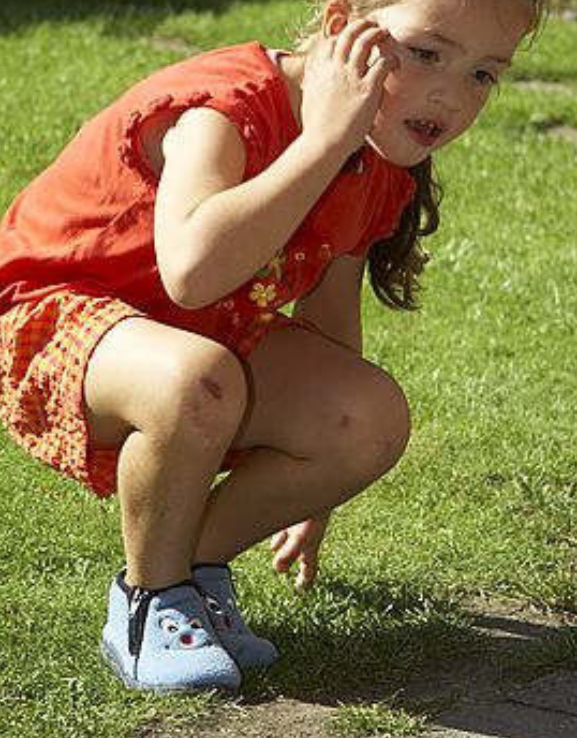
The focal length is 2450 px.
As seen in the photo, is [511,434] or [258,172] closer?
[258,172]

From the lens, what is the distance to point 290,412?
3.66 m

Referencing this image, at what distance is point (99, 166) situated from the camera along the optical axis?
367 centimetres

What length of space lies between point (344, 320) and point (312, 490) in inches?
14.8

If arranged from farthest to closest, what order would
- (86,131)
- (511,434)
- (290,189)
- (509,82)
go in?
(509,82)
(511,434)
(86,131)
(290,189)

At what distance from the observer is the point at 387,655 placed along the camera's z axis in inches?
143

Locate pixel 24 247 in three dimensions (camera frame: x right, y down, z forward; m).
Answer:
(-0.40, -0.18, 3.72)

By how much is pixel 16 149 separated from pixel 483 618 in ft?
11.2

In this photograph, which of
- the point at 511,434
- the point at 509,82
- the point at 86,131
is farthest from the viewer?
the point at 509,82

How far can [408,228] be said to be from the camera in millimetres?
3858

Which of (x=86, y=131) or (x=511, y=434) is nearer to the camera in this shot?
(x=86, y=131)

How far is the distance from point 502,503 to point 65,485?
0.79m

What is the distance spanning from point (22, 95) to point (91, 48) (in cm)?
74

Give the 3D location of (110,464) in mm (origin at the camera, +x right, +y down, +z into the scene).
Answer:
(-264, 142, 3633)

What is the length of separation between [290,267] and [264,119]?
262 millimetres

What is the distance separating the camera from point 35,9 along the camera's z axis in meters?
9.03

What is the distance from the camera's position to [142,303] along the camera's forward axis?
363 centimetres

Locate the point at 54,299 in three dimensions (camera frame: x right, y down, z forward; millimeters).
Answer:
(-346, -103, 3618)

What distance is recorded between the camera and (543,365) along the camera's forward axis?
17.4ft

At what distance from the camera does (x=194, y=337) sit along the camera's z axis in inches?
136

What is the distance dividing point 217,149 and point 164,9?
5.73 metres

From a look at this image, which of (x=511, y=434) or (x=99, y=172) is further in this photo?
(x=511, y=434)

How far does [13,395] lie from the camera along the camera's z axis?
3.67m
